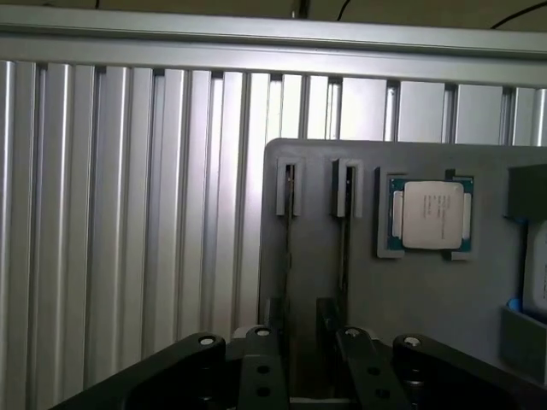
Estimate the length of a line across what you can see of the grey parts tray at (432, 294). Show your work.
Actual size ~ 17.3 cm
Edges: (260, 258), (520, 265)
Apparent size = sqrt((520 - 260)**2 + (265 - 258)**2) = 260 px
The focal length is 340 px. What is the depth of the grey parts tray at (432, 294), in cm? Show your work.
Depth = focal length * actual size / apparent size = 340 * 17.3 / 260 = 22.6 cm
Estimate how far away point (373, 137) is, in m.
0.228
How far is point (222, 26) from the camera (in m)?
0.226
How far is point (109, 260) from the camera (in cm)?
23.1
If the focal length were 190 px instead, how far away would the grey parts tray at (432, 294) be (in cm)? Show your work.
Depth = focal length * actual size / apparent size = 190 * 17.3 / 260 = 12.6 cm
